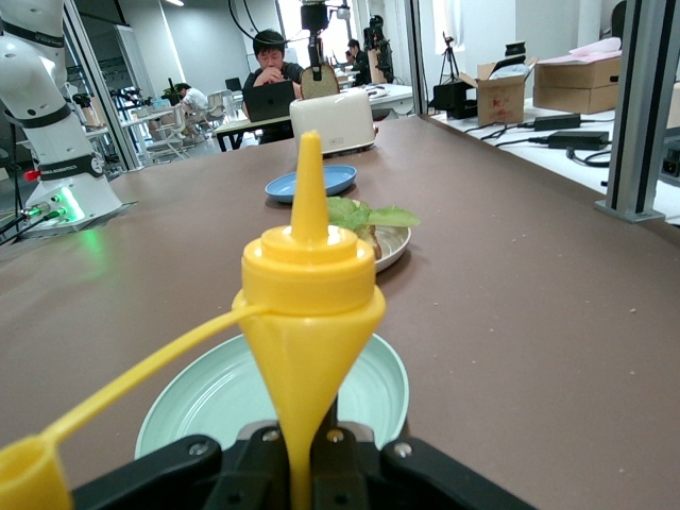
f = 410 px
- pixel (640, 99) vs pixel (415, 97) nearer: Pixel (640, 99).
- farther target (pixel (31, 146), pixel (165, 425)): Pixel (31, 146).
- depth of pixel (424, 292): 0.452 m.
- pixel (507, 397)/pixel (295, 303) farther from lens: Pixel (507, 397).
